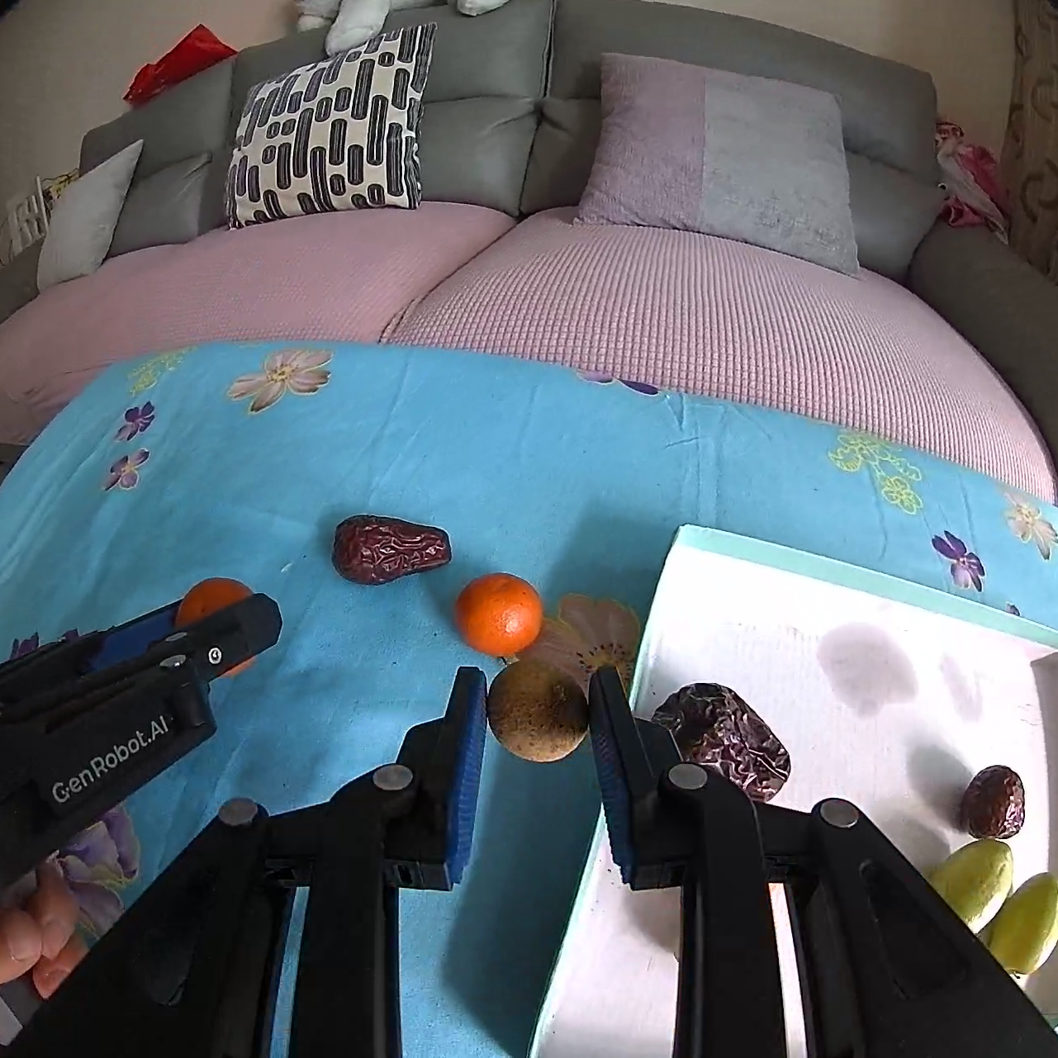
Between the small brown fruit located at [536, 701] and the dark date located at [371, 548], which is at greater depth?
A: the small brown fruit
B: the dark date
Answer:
B: the dark date
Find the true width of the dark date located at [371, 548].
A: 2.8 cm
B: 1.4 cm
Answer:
A: 2.8 cm
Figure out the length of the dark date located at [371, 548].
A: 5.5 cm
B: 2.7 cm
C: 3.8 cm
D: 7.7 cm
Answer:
A: 5.5 cm
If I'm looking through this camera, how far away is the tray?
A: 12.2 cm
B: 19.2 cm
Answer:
B: 19.2 cm
